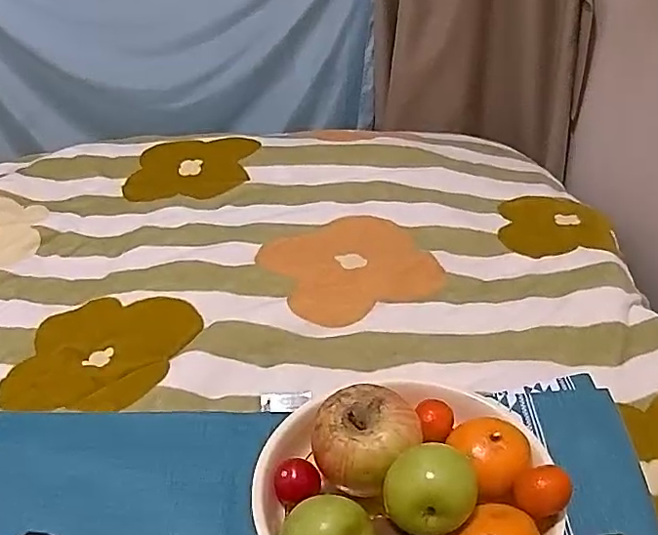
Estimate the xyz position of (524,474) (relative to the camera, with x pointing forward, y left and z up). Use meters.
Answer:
(0.336, -0.121, -0.123)

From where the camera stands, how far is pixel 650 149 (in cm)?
108.6

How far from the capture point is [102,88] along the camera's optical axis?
4.975ft

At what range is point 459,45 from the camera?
138.2cm

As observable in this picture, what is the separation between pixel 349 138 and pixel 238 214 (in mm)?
368

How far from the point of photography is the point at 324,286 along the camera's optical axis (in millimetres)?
896

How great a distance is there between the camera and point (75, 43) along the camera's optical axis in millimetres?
1437

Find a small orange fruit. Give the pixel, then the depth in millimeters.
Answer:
[543,490], 321 millimeters

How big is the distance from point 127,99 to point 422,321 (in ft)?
3.689

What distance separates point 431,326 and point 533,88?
918 millimetres

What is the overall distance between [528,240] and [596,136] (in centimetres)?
50.1

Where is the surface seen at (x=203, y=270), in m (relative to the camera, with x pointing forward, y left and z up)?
(0.921, 0.195, -0.003)

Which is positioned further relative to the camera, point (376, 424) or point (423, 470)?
point (376, 424)

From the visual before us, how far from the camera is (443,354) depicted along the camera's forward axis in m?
0.777

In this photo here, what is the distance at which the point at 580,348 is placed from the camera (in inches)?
30.15

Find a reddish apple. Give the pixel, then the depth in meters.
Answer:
(362, 434), 0.351 meters

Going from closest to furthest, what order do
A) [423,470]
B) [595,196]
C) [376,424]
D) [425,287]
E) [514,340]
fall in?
[423,470] → [376,424] → [514,340] → [425,287] → [595,196]

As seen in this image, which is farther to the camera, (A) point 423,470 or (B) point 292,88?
(B) point 292,88

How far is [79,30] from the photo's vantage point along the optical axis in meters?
1.422
